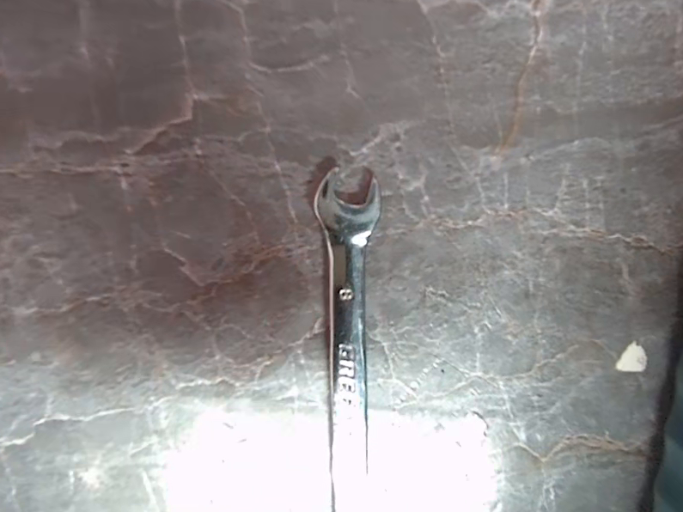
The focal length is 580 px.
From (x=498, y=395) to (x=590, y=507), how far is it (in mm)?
44

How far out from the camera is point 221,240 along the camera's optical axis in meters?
0.14

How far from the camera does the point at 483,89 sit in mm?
144

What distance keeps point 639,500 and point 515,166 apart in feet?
0.33

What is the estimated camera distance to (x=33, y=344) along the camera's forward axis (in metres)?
0.14

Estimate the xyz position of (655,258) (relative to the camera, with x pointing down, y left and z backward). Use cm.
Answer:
(0.0, -8.6, -15.7)

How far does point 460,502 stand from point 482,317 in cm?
5.0

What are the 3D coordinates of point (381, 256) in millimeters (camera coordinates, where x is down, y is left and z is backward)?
(0, -10, -148)

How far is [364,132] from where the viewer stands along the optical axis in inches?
5.63

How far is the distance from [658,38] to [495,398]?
0.324 ft

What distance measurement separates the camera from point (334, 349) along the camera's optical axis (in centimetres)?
15.0

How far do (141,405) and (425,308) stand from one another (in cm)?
7.6

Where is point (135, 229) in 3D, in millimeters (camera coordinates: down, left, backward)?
(-6, 50, -141)

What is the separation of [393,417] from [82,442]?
79 mm

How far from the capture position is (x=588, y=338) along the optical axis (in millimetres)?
158

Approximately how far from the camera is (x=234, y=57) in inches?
5.40

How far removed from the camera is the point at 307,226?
0.14 metres

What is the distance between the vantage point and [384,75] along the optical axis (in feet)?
0.46
